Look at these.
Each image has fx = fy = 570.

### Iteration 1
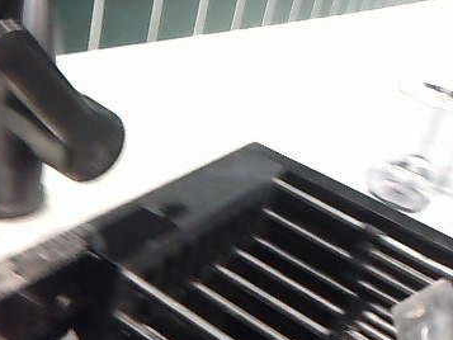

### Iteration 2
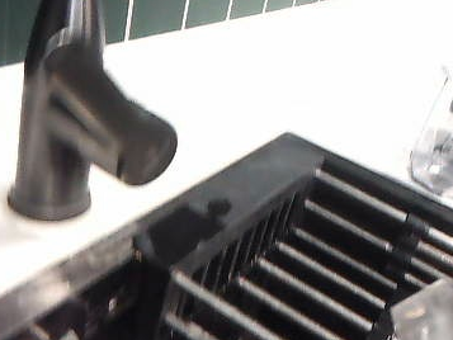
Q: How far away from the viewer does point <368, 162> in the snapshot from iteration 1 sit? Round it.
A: 58 centimetres
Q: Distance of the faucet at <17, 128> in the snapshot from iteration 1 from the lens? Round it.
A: 33 centimetres
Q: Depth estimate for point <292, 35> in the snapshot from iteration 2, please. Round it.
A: 72 centimetres
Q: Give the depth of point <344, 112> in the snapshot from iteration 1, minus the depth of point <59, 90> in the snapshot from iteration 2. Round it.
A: 40 centimetres
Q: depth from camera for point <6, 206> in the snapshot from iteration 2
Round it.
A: 36 centimetres
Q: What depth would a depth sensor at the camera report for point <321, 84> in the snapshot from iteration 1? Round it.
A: 78 centimetres
